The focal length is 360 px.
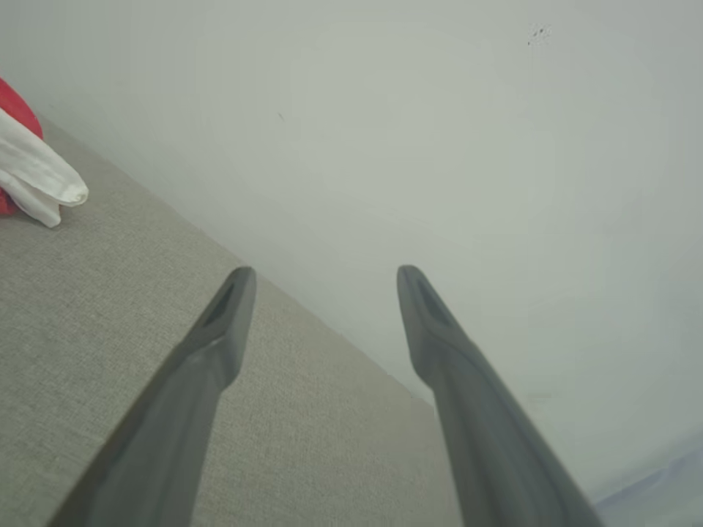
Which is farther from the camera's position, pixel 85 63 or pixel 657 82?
pixel 657 82

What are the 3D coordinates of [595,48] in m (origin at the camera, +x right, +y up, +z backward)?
(0.383, 0.337, -0.545)

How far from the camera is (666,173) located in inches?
25.21

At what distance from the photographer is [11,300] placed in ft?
0.68

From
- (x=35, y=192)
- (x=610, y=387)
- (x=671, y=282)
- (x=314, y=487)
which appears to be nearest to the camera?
(x=35, y=192)

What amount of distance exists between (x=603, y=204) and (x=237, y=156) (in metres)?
0.66

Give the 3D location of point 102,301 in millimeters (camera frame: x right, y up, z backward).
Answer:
(-184, -28, -256)

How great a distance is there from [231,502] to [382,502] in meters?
0.16

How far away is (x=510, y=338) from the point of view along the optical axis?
766 millimetres

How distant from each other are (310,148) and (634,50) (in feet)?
1.77

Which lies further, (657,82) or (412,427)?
(657,82)

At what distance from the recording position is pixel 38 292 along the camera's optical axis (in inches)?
8.79

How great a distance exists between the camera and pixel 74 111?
0.52m

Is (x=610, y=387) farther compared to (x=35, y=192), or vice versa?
(x=610, y=387)

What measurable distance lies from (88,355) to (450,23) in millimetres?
598

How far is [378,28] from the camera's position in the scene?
1.673 feet

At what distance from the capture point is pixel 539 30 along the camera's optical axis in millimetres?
528

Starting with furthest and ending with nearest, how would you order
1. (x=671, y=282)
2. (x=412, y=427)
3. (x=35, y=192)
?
(x=671, y=282) > (x=412, y=427) > (x=35, y=192)

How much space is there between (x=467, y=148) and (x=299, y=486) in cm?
53.6

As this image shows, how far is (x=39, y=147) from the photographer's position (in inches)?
8.98

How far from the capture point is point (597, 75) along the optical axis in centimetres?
56.2

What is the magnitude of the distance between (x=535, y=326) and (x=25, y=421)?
804mm

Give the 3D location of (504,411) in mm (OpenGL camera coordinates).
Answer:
(27, -26, -63)
